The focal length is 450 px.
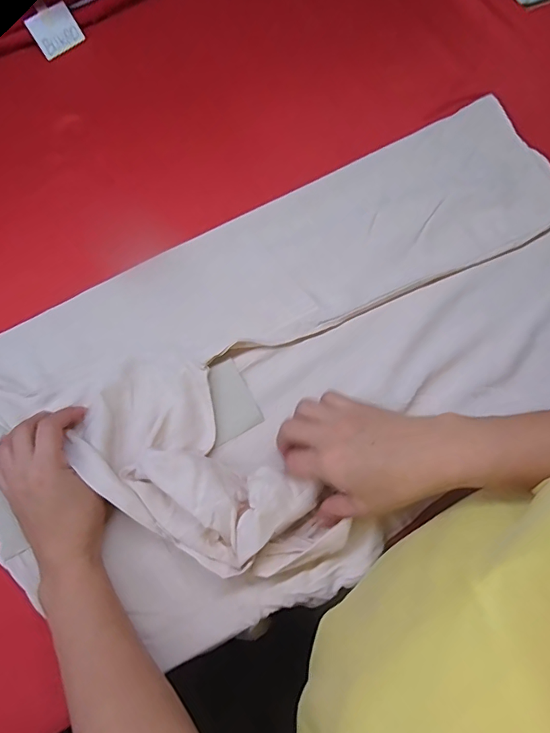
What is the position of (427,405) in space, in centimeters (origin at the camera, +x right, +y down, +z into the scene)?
(13.8, 3.5, 40.6)

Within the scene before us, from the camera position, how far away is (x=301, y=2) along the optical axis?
1.827 ft

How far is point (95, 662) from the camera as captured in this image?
30.5cm

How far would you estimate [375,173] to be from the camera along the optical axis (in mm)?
468

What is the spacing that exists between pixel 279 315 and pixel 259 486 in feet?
0.541

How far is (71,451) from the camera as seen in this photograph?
38.0 cm

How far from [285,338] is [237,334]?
0.155 ft

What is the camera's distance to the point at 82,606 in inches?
12.62

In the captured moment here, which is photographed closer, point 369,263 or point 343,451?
point 343,451

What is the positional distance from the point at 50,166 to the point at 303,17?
357mm

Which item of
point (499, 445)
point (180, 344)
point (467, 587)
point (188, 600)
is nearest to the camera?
point (467, 587)

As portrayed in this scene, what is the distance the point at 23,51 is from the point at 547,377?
2.251 feet

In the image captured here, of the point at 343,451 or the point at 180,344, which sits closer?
the point at 343,451

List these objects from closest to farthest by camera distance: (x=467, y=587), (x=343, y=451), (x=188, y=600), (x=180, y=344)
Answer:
1. (x=467, y=587)
2. (x=343, y=451)
3. (x=188, y=600)
4. (x=180, y=344)

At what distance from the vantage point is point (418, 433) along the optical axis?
31.8 centimetres

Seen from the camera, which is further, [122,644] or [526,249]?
[526,249]

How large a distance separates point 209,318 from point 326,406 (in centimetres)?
14.8

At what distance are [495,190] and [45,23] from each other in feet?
1.808

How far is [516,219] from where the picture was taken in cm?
45.9

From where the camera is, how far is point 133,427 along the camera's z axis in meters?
0.405

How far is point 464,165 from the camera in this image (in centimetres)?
47.3

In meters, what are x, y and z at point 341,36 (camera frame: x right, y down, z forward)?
(0.082, -0.405, 0.547)

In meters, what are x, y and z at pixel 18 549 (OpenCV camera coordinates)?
(-0.226, 0.161, 0.391)
